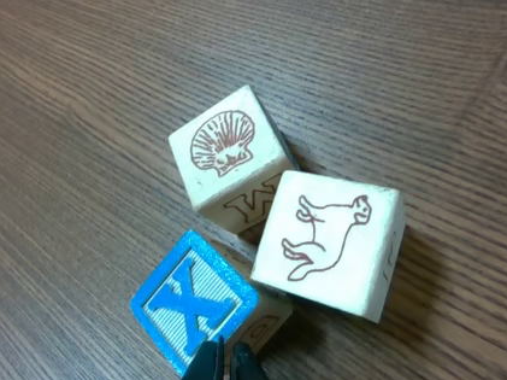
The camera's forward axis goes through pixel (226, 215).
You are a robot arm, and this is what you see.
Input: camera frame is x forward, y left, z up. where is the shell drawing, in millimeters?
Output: (112, 1, 18)
